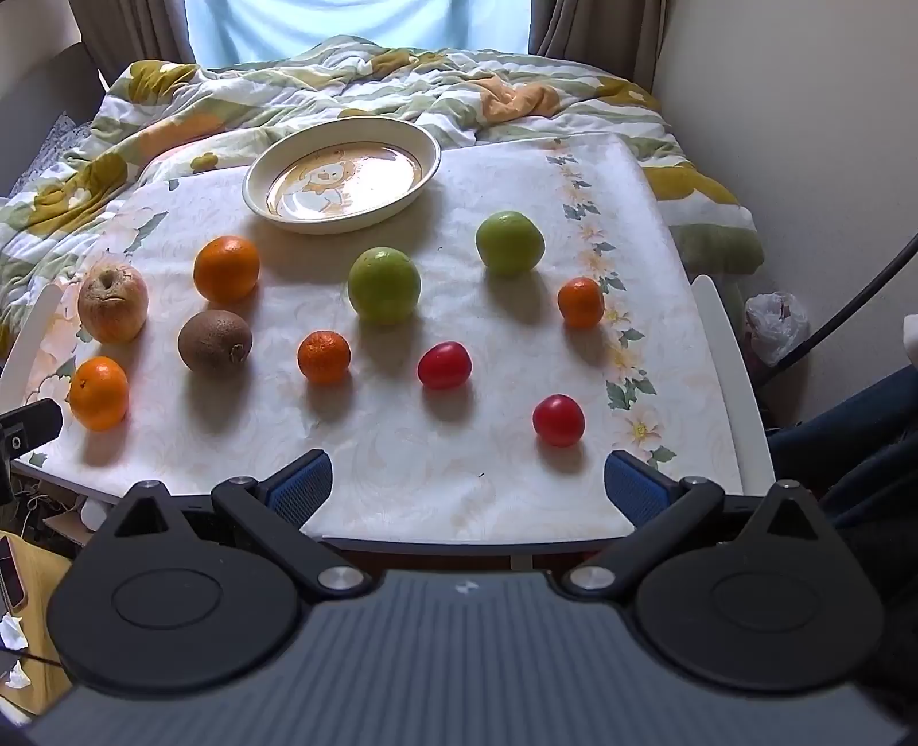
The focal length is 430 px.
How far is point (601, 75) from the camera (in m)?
1.03
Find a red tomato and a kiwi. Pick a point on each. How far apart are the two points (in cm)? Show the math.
Red tomato: at (559, 423), depth ~ 24.7 cm
Kiwi: at (215, 340), depth ~ 25.1 cm
Offset in the image plane ~ 22.7 cm
Depth offset = 25.1 - 24.7 = 0.4 cm
Straight-line distance = sqrt(offset in the image plane**2 + depth offset**2) = sqrt(22.7**2 + 0.4**2) = 22.7 cm
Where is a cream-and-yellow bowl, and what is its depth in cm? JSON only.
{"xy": [345, 174], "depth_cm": 40.1}
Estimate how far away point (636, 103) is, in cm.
92.5
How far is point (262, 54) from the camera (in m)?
1.21
